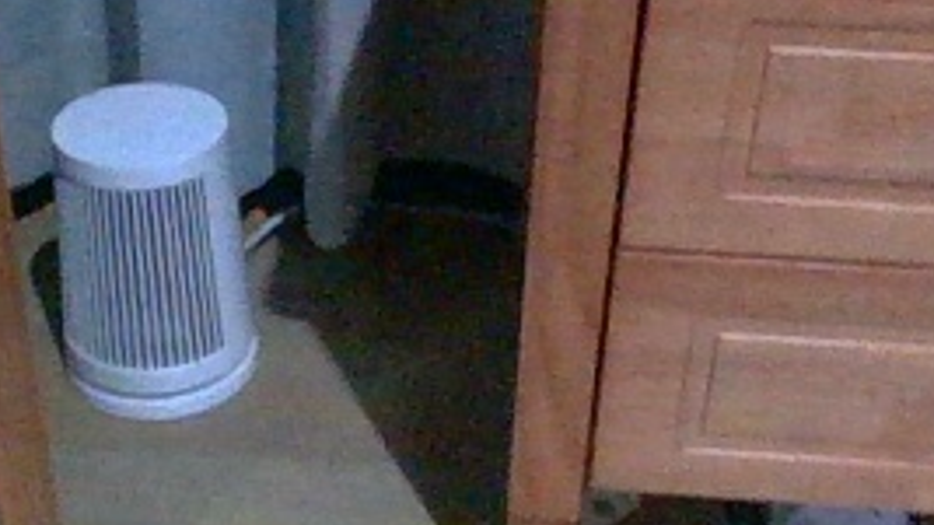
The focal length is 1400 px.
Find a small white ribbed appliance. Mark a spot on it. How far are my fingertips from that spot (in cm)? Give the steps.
Where the fingertips would meet: at (534, 509), depth ≈ 10.2 cm
Small white ribbed appliance: at (152, 246), depth ≈ 86.7 cm
Ahead = object depth − fingertip depth = 86.7 − 10.2 = 76.5 cm
Right of the fingertips ≈ -17.0 cm
Down from the fingertips ≈ -0.2 cm
Straight-line distance = √(ahead² + right² + down²) = √(76.5² + (-17.0)² + (-0.2)²) = 78.4 cm
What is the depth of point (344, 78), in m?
0.892
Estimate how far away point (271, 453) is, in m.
0.881
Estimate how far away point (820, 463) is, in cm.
67.7
